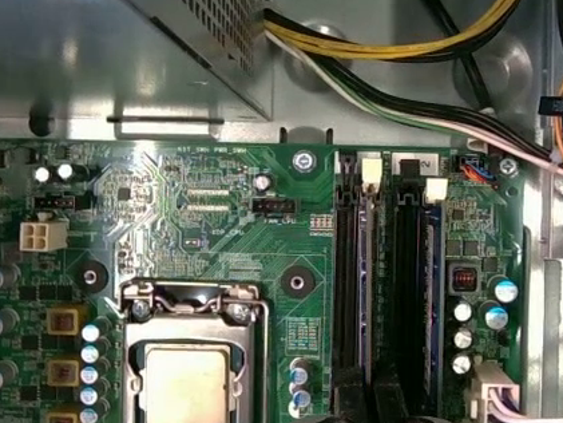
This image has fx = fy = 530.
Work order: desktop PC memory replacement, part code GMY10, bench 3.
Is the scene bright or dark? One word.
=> Bright
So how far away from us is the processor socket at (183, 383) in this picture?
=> ~19.2 cm
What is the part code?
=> The part code is GMY10.
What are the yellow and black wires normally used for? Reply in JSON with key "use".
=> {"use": "carrying electrical power to computer parts"}
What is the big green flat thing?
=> A computer motherboard
